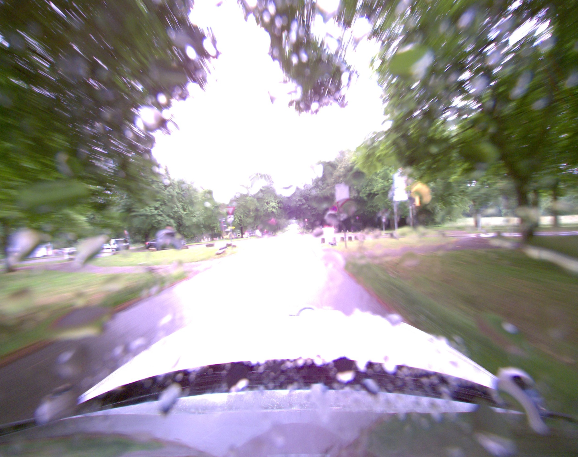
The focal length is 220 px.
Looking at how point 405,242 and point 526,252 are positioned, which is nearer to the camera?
point 526,252

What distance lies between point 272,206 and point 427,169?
40789mm

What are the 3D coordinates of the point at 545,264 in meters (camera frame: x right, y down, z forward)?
(7.63, 1.13, 6.55)

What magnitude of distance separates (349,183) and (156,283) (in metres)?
44.1

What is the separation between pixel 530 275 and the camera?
18.5 feet

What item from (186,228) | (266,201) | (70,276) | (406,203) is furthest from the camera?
(266,201)

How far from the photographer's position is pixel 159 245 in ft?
94.2

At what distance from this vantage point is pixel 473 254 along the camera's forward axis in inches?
353

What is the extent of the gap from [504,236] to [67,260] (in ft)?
129

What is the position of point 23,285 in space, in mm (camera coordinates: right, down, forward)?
(-12796, 2723, 10246)

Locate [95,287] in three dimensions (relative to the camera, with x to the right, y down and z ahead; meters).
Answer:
(-7.81, 2.34, 8.57)

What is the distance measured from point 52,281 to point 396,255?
1704 cm

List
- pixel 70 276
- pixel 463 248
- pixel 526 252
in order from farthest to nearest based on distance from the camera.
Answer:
pixel 70 276 > pixel 463 248 > pixel 526 252

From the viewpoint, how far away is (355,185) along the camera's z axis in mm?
43434

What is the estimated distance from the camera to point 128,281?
9076 millimetres

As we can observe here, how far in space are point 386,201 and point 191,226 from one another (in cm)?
3618

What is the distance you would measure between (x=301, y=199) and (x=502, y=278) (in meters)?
45.3

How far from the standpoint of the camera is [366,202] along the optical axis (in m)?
45.0

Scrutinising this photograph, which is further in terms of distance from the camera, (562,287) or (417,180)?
(417,180)

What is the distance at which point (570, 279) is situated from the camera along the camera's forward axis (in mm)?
5045

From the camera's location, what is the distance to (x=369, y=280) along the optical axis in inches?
210

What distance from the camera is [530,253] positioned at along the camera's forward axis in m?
8.32

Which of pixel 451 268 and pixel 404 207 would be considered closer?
pixel 451 268
